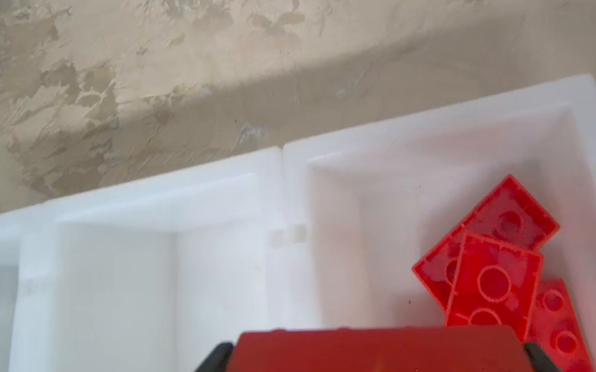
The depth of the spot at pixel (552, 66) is 19.8cm.
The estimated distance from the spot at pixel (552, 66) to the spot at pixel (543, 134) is 7.5cm.
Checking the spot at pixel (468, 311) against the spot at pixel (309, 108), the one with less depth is the spot at pixel (468, 311).
